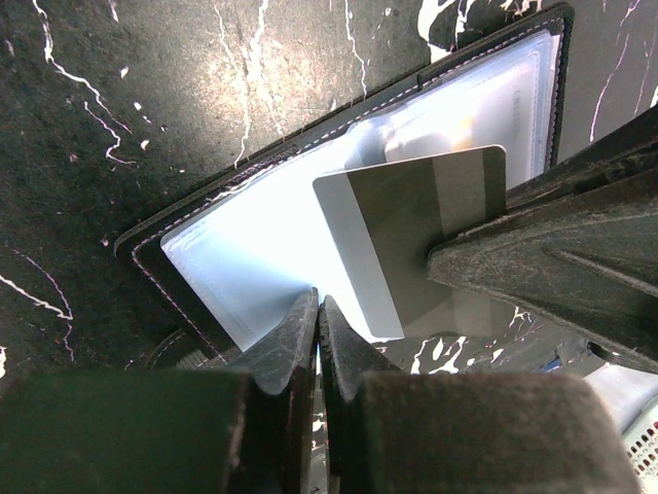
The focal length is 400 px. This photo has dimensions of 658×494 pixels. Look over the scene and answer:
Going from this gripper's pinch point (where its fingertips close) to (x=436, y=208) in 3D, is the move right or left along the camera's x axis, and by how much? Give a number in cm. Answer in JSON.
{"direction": "right", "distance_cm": 3.6}

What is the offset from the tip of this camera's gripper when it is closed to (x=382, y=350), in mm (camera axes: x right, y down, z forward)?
(32, 31, 50)

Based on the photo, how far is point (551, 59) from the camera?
5.68 inches

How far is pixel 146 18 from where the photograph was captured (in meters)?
0.085

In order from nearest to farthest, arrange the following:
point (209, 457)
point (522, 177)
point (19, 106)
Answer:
point (209, 457)
point (19, 106)
point (522, 177)

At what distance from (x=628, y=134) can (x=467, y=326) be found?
82mm

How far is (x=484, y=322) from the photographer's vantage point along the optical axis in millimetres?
154

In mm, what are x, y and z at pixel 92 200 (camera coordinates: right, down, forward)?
(-58, -12, 100)

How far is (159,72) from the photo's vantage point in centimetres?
9.2

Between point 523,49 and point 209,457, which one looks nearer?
point 209,457

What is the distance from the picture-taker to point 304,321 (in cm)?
11.2

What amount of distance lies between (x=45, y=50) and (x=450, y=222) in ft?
0.361

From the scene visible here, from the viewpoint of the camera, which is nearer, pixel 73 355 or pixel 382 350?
pixel 73 355

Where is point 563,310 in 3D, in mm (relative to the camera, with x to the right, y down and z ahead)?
(74, 19, 123)

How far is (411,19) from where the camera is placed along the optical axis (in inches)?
4.44

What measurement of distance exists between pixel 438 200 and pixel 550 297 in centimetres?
4.6

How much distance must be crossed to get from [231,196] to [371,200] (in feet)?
0.138

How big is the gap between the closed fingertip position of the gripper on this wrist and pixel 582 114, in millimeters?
139

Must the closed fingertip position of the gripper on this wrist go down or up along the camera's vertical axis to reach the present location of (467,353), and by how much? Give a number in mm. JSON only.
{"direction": "down", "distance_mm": 44}

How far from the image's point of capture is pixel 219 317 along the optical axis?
0.426 feet

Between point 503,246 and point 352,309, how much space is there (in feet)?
0.210

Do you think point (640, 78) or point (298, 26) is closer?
point (298, 26)

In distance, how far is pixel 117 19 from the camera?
0.273ft

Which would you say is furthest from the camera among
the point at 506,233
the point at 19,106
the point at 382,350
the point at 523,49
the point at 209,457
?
the point at 382,350

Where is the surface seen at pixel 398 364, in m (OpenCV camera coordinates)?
(0.041, 0.061, 0.214)

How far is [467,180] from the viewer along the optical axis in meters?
0.114

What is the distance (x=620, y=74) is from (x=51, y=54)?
204 mm
